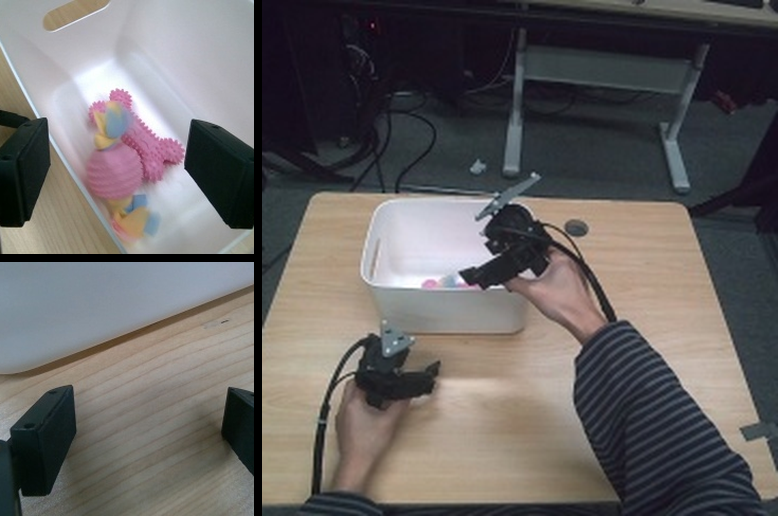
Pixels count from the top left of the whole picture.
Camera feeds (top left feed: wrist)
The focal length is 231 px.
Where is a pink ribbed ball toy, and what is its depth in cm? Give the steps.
Location: (115, 174)
Edge pixels: (86, 170), (142, 170)
Size in pixels = 142 - 86 = 56 px
Real size ≈ 5.6 cm
Depth = focal length × real size / size in pixels = 231 × 5.6 / 56 = 23.1 cm
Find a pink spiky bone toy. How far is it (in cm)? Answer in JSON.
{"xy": [145, 140], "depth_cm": 24.9}
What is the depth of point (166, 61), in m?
0.295
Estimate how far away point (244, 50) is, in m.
0.197
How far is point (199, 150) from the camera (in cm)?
9.0
